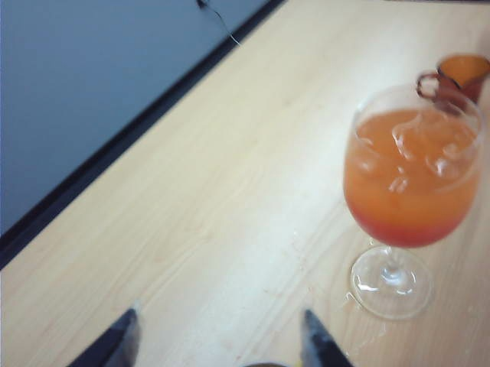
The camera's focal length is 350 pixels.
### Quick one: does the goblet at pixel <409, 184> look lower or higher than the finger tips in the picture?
higher

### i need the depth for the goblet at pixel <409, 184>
182 millimeters

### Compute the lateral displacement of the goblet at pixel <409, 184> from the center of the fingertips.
right: 91 millimeters

